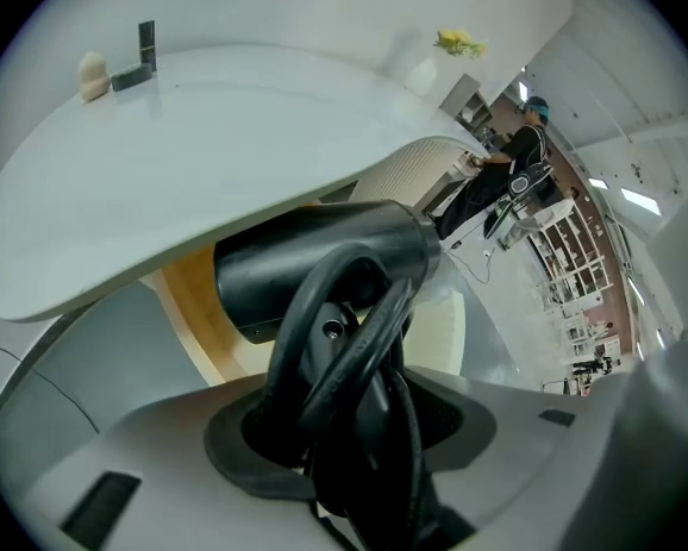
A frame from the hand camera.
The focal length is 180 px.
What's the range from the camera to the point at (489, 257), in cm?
About 215.4 cm.
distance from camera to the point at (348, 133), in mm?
Close to 97 mm.
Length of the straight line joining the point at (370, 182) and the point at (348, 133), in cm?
Around 70.7 cm.
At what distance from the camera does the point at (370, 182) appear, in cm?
Around 72.2 cm.
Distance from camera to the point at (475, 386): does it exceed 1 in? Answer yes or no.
Yes
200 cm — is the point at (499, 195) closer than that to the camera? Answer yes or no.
Yes
